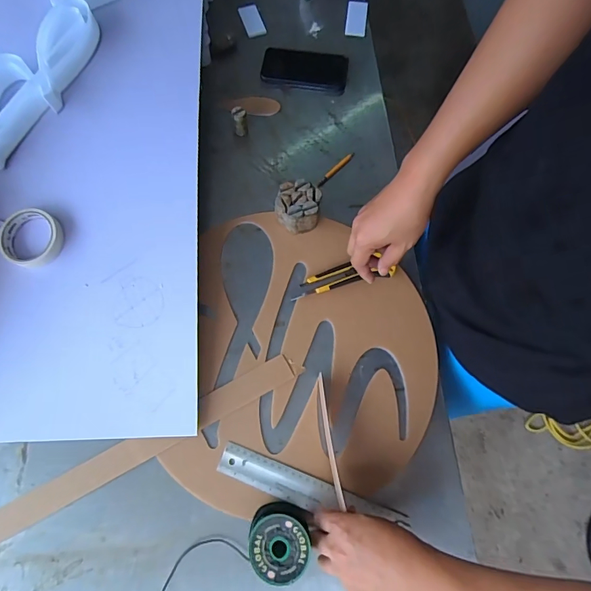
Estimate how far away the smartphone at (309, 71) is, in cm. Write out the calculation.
Edge pixels: (262, 62), (347, 76)
Actual size parallel to the image plane: about 16.6 cm
Size in the image = sqrt((347 - 262)^2 + (76 - 62)^2) = 86 px
Focal length: about 400 px
Depth = focal length * actual size / size in the image = 400 * 16.6 / 86 = 77.2 cm
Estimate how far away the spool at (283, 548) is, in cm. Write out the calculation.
Edge pixels: (279, 501), (279, 586)
Actual size parallel to the image plane: about 10.3 cm
Size in the image = 586 - 501 = 85 px
Depth = focal length * actual size / size in the image = 400 * 10.3 / 85 = 48.5 cm
